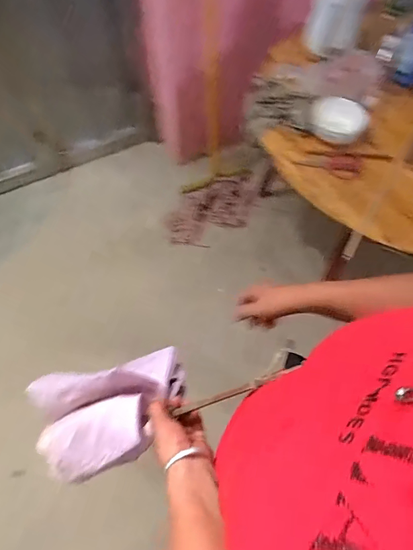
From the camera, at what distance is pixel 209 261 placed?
66.17 inches

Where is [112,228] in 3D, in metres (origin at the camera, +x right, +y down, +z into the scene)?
(-0.502, -0.247, 2.054)

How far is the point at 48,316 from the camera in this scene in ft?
4.805

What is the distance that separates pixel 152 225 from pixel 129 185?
245 millimetres

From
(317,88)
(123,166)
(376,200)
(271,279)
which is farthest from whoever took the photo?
(123,166)

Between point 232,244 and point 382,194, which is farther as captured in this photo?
point 232,244

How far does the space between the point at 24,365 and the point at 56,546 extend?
2.154ft

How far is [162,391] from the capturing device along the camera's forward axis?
544 millimetres

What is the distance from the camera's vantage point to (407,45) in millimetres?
1254

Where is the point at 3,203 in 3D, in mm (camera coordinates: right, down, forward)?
(-915, -320, 1735)

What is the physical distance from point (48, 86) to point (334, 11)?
45.82 inches

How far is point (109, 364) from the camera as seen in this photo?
4.920 ft

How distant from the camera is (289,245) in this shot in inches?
73.14

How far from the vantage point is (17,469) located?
139.8 cm

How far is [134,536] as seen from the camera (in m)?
1.338

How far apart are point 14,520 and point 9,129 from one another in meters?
1.626

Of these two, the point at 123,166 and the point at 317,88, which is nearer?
the point at 317,88

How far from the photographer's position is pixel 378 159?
113.0cm

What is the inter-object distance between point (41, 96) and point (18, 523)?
172.0cm

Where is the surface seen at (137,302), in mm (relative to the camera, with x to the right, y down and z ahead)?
(-268, 109, 1477)

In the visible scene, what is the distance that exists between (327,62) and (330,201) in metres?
0.480

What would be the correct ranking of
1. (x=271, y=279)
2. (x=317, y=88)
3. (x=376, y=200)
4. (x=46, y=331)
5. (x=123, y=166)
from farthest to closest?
(x=123, y=166)
(x=271, y=279)
(x=46, y=331)
(x=317, y=88)
(x=376, y=200)

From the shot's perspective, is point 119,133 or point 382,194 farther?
point 119,133
